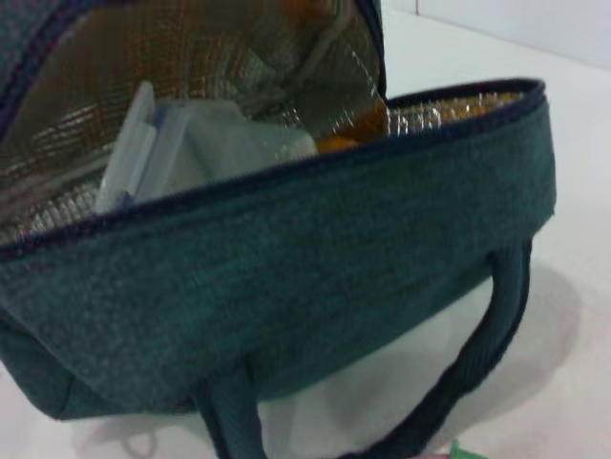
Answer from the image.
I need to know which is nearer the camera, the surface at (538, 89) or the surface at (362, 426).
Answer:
surface at (538, 89)
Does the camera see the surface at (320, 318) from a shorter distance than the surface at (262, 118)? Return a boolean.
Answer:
True
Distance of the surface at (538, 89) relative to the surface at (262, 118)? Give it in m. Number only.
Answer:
0.173
